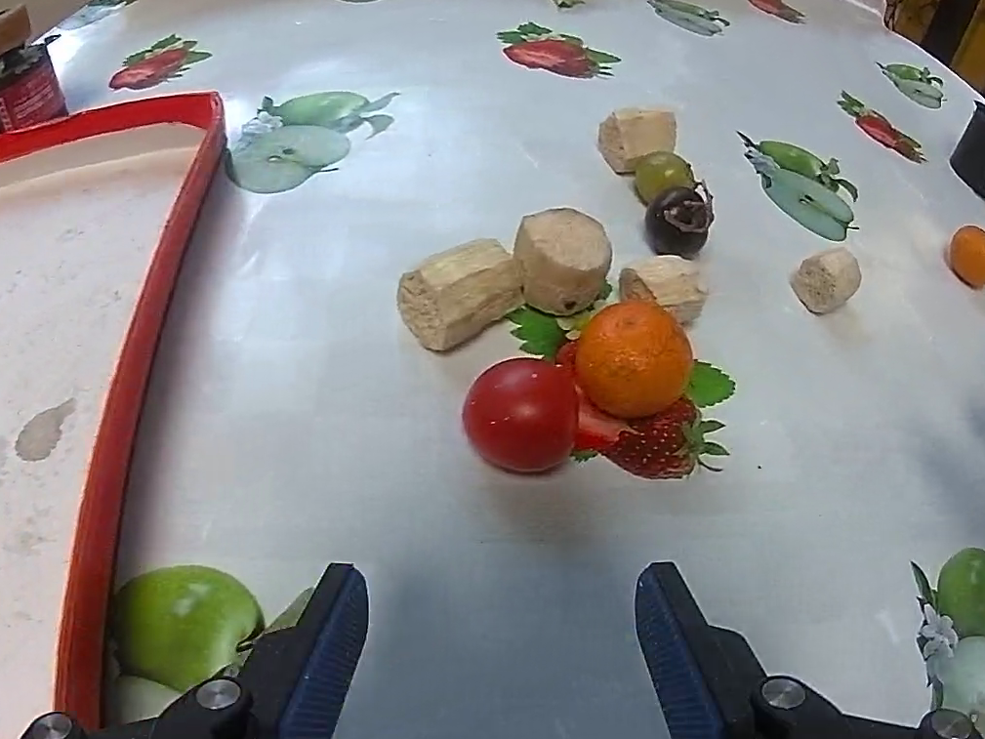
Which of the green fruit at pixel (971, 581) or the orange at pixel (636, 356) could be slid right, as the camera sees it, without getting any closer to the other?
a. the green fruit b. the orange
a
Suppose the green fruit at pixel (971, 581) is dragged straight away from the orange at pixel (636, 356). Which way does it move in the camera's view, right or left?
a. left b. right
b
